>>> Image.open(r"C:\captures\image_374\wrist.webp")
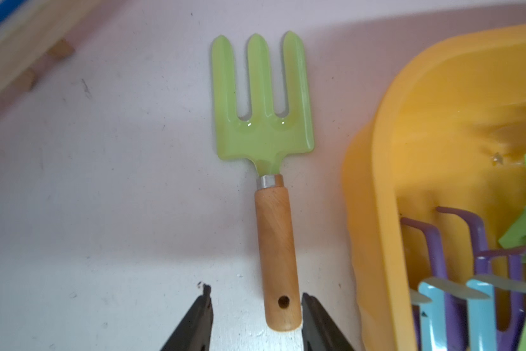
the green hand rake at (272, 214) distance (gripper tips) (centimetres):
5.1
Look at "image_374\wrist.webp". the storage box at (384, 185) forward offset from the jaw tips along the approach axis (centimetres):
1.5
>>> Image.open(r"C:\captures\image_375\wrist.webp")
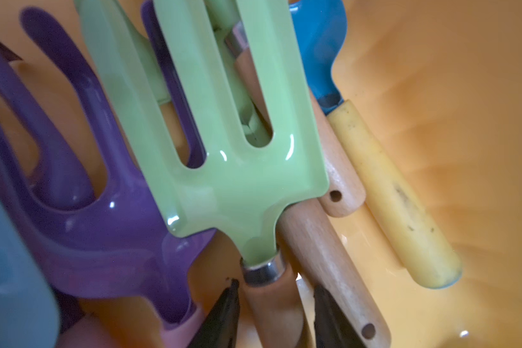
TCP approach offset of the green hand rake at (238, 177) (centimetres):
1.0
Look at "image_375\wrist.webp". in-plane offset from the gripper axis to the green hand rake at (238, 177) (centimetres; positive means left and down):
(+1.3, -5.2)
